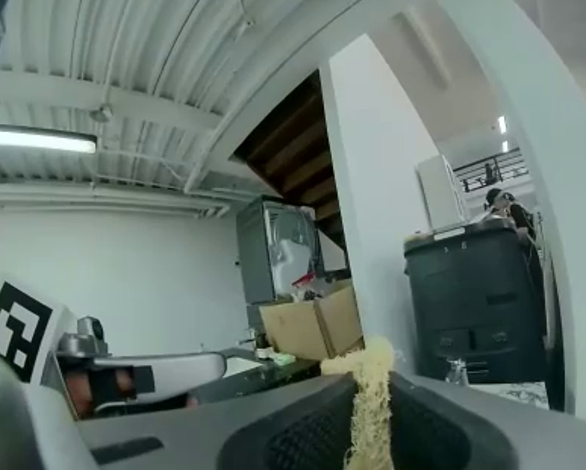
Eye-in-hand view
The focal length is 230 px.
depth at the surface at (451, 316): 0.739 meters.
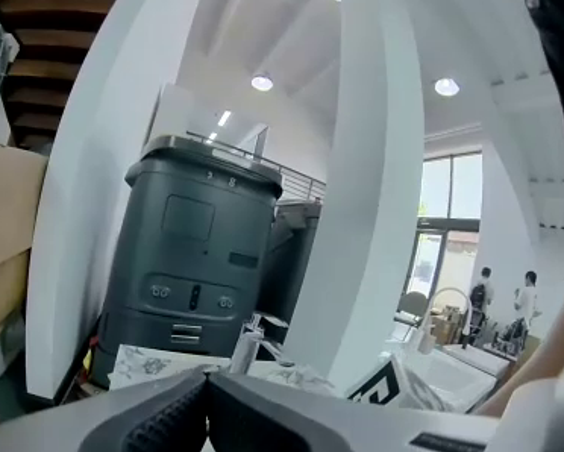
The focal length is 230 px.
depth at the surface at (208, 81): 4.578 meters.
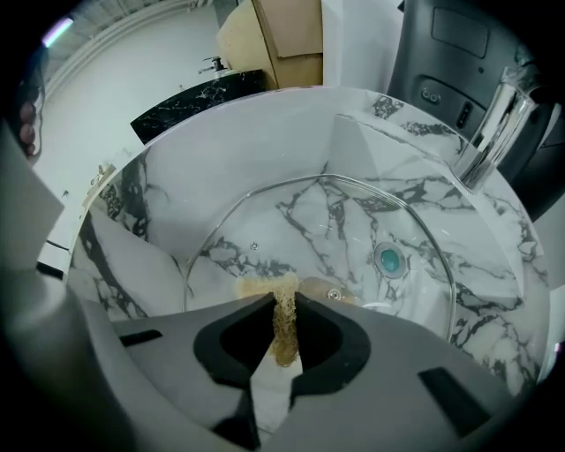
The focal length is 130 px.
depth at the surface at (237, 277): 0.176 meters.
